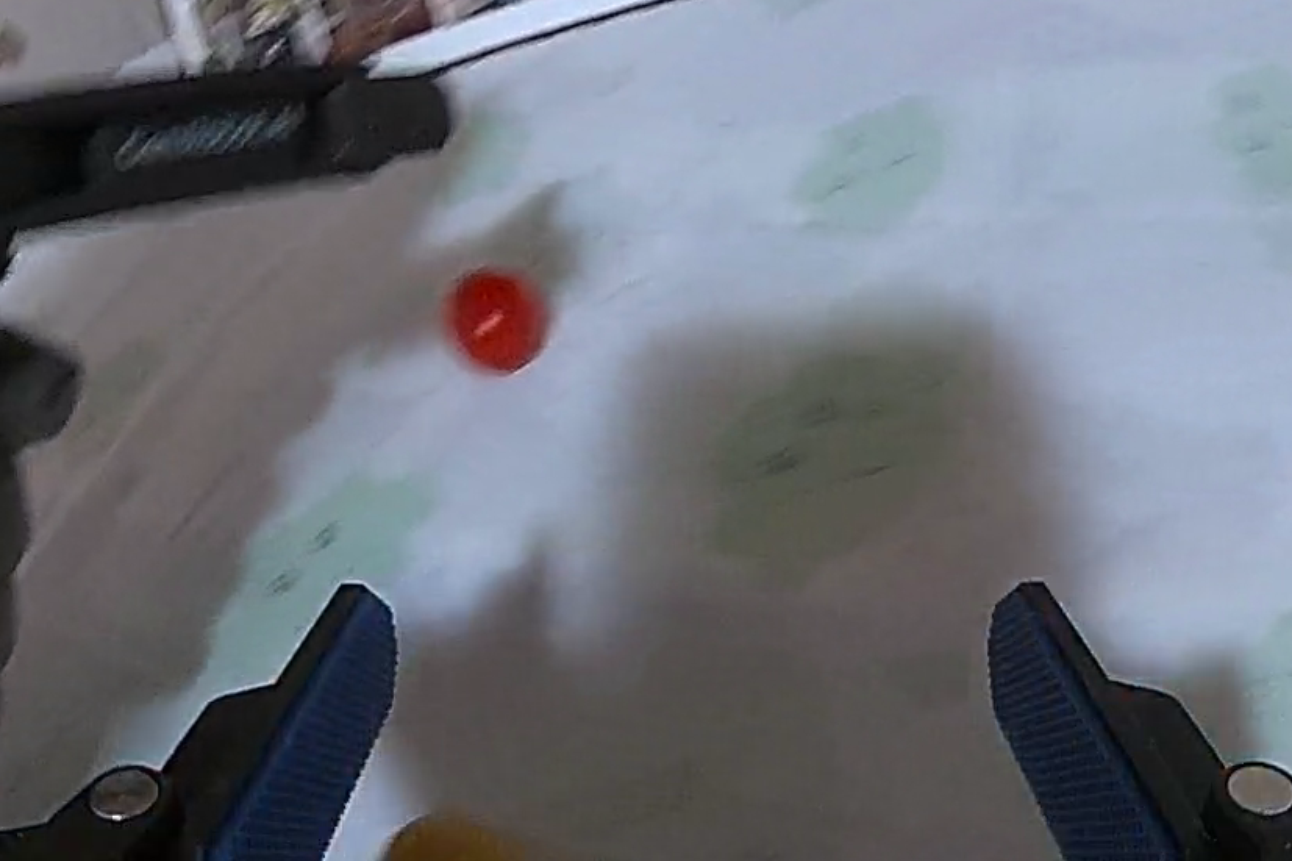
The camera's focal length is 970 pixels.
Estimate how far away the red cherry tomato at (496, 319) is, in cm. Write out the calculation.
True size ~ 2.5 cm
Opposite edges: (475, 362), (518, 276)
Size in the image = sqrt((518 - 475)**2 + (362 - 276)**2) = 96 px
Distance = focal length * true size / size in the image = 970 * 2.5 / 96 = 25.3 cm
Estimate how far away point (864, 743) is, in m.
0.150
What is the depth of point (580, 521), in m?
0.204
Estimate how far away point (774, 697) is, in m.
0.161
